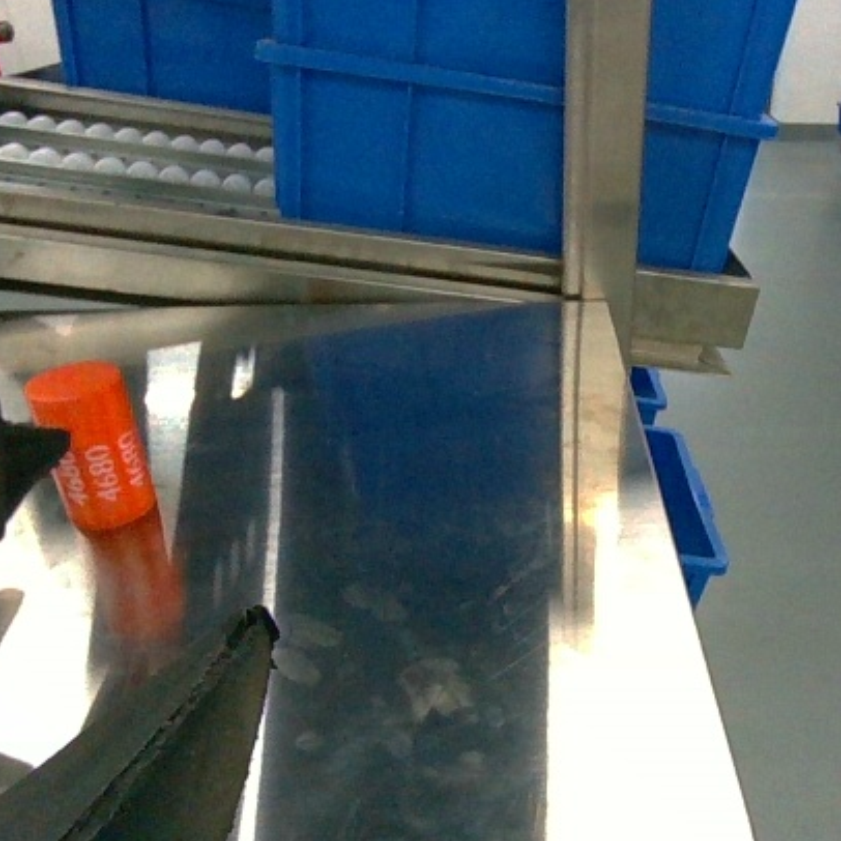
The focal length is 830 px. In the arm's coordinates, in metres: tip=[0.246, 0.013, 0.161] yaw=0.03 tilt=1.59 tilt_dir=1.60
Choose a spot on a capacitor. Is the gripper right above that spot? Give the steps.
Capacitor: pixel (100, 450)
Spot straight below the gripper: below the image
Error right in the image ≈ -0.240 m
Error up in the image ≈ 0.301 m
Image right, in the arm's axes = (cos(yaw), sin(yaw)) = (cos(0.03), sin(0.03)) = (1.000, 0.030)
Image up, in the arm's axes = (-sin(yaw), cos(yaw)) = (-0.030, 1.000)
Move = error right * image right + error up * image up = -0.240 * (1.000, 0.030) + 0.301 * (-0.030, 1.000) = (-0.249, 0.294) m
Target = tip + move = (0.246, 0.013) + (-0.249, 0.294) = (-0.003, 0.307) m
Distance to move = sqrt((-0.249)^2 + 0.294^2) = 0.385 m
Lined up (within 0.02 m)? 0.385 >= 0.02, so no
